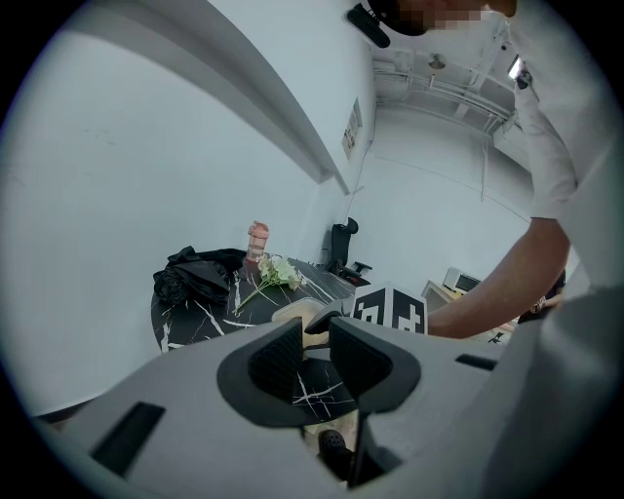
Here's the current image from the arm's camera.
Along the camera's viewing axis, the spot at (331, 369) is 23.7 cm out.
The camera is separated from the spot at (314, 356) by 19.8 cm.
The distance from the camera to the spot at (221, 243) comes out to 61.8 cm.
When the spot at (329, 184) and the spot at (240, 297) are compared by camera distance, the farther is the spot at (329, 184).
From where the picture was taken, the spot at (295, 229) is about 119.9 cm away.
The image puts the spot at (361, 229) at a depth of 180.4 cm.
